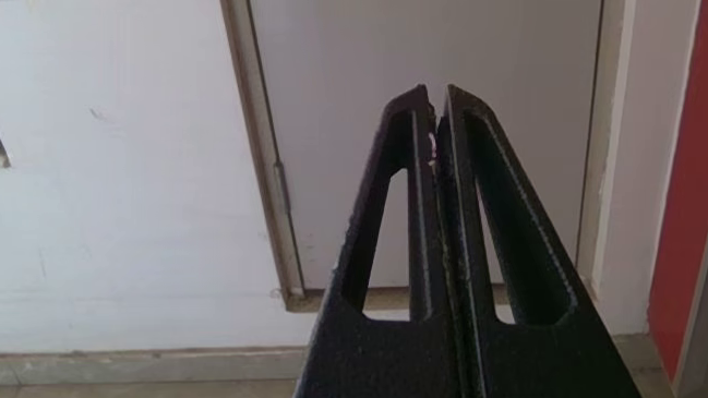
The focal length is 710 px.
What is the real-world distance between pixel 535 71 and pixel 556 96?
58 mm

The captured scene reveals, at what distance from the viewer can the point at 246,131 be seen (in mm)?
1118

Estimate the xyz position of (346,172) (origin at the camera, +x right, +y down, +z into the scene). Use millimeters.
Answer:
(-13, -46, 1190)

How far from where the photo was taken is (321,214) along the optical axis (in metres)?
1.259

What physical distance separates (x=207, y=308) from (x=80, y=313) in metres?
0.259

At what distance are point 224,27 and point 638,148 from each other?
65.0cm

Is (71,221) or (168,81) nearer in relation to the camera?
(168,81)

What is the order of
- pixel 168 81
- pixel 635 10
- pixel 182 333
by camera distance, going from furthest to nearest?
pixel 182 333
pixel 168 81
pixel 635 10

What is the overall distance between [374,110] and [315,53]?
12.3cm

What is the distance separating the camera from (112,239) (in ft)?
4.219

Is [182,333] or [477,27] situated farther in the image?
[182,333]

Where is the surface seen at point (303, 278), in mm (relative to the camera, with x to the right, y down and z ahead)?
(-95, 147, 1367)

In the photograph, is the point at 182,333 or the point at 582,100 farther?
the point at 182,333

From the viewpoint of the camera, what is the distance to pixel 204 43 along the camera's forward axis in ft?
3.364

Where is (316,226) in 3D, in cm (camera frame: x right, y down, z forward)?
(-6.6, 4.5, 127.8)

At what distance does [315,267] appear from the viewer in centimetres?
133.0

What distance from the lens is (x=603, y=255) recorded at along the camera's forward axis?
1233mm

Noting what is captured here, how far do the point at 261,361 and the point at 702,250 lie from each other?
2.788ft

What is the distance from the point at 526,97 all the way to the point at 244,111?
0.435 metres

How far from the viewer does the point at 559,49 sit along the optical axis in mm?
1028

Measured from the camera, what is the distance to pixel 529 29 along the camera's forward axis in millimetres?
1011

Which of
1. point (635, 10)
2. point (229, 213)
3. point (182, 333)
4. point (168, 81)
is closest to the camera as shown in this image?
point (635, 10)

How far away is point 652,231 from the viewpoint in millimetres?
1178
